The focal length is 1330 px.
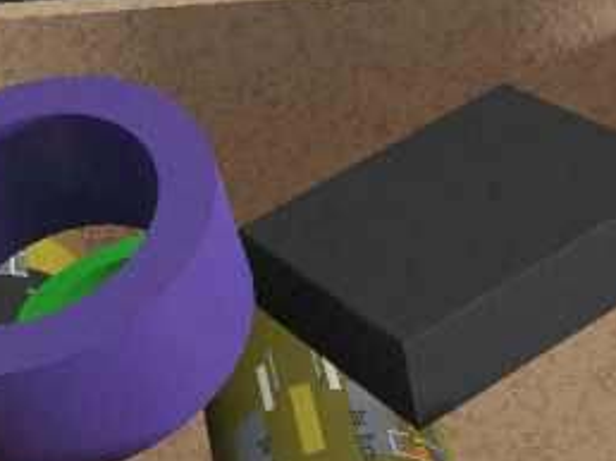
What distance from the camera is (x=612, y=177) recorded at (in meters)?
0.40

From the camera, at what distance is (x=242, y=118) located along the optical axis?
529 millimetres

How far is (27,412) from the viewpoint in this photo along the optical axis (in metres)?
0.33

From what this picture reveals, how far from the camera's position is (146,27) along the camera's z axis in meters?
0.50
